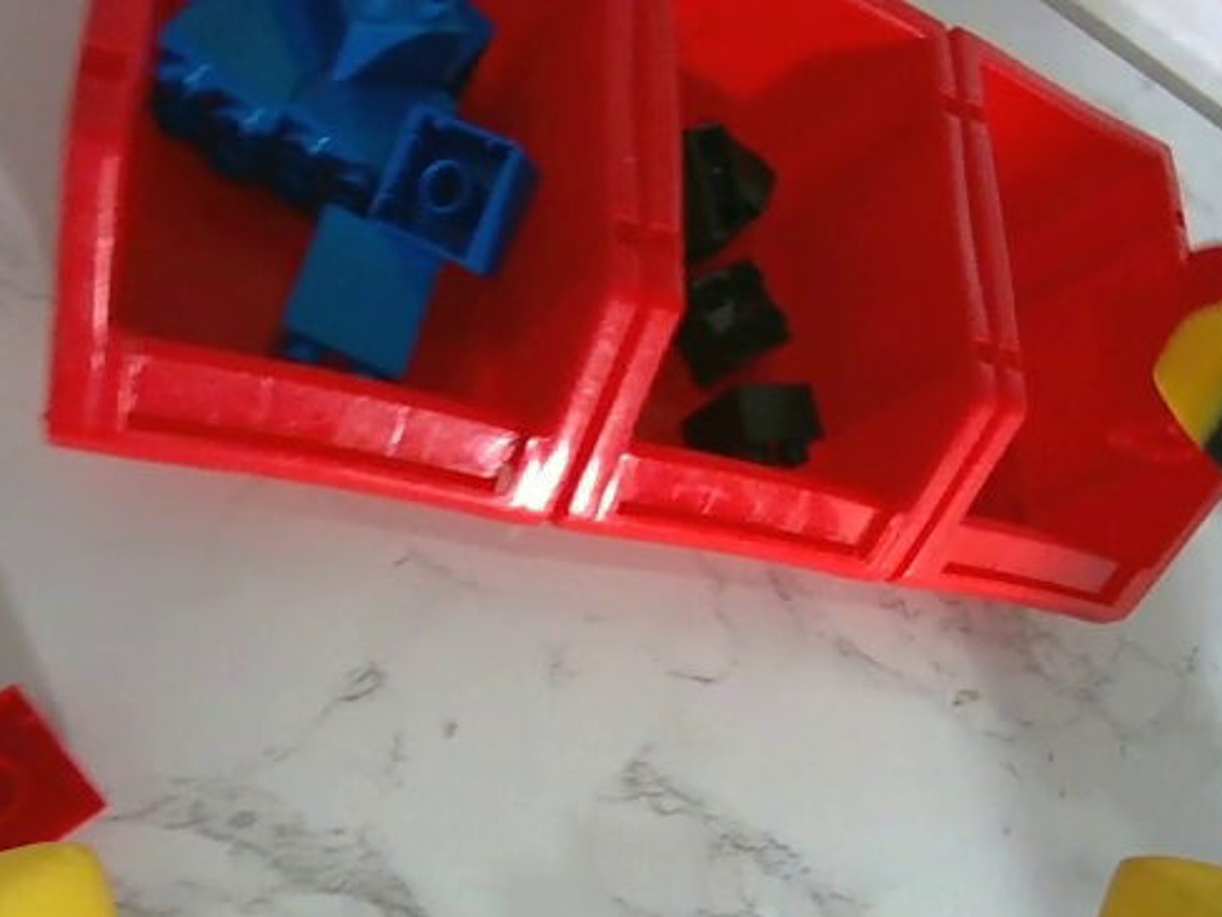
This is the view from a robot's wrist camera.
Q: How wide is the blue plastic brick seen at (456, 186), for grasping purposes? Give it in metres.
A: 0.036
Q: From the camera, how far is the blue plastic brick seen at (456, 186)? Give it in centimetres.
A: 25.1
